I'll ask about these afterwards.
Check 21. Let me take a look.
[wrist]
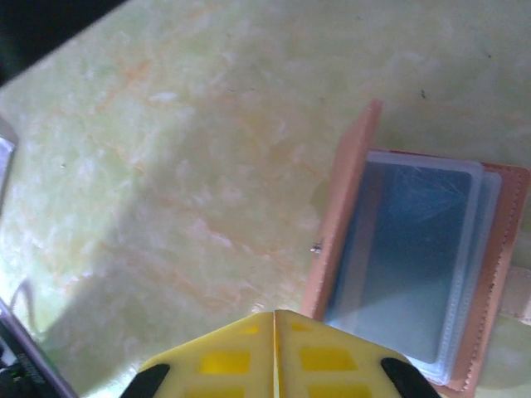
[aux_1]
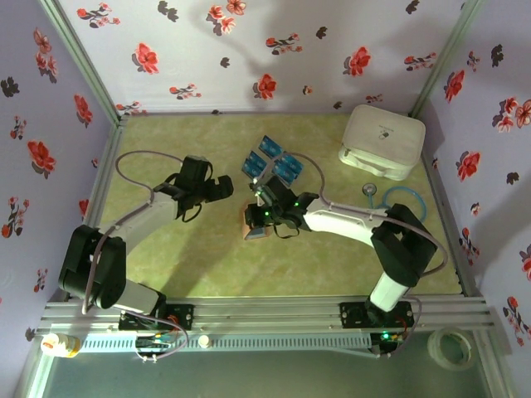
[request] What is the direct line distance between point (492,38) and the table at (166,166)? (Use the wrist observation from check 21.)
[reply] Around 21.0 centimeters.
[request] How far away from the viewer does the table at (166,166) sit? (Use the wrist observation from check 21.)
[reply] Looks like 24.5 centimeters.
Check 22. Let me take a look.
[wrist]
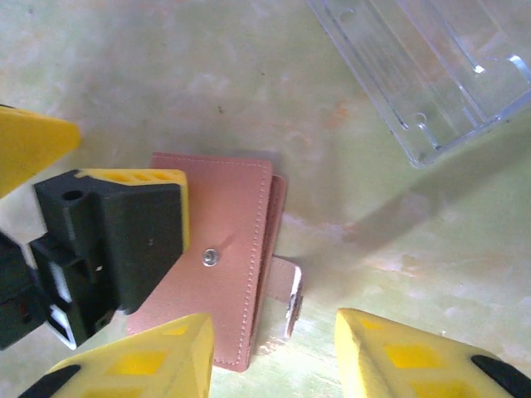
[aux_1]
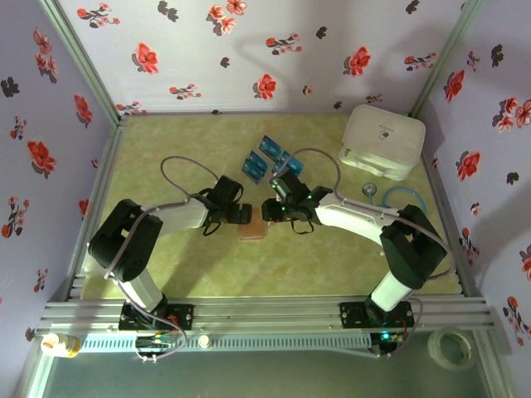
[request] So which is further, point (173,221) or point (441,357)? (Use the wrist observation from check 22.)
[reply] Looks like point (173,221).
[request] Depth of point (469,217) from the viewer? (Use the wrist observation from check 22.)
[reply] Depth: 13.8 centimeters.
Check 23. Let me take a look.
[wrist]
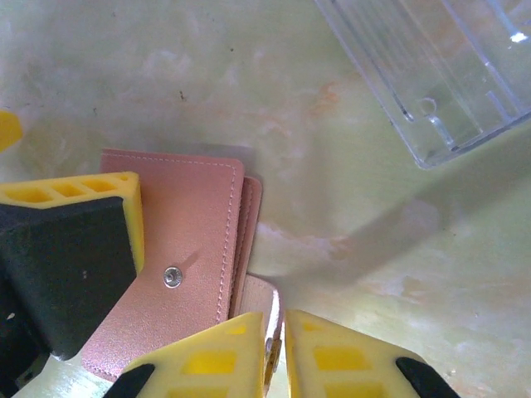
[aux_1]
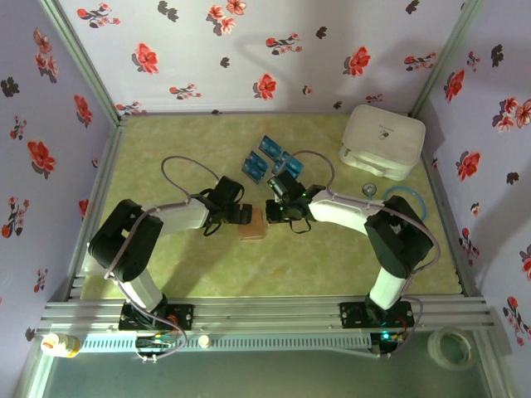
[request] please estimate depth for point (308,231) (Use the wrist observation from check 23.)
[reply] Close to 13.0 centimeters.
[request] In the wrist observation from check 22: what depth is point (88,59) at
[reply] It's about 21.5 centimeters away.
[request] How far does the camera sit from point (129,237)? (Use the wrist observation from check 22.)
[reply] About 11.8 centimeters.
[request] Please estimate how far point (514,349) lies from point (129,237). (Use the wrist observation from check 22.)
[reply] About 16.0 centimeters apart.
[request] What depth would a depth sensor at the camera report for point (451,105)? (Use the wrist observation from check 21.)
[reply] The camera is 15.1 centimeters from point (451,105).
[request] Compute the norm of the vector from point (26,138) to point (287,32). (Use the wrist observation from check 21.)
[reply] My estimate is 33.0 centimeters.
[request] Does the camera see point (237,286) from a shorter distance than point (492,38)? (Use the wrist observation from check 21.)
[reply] Nope.
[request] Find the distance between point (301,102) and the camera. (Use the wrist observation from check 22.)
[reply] Maybe 16.4 centimeters.
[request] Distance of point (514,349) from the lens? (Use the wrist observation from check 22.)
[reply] Its depth is about 13.1 centimeters.
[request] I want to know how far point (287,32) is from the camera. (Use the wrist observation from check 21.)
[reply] Point (287,32) sits about 19.9 centimeters away.
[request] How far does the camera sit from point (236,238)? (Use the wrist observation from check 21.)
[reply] Estimated at 20.8 centimeters.
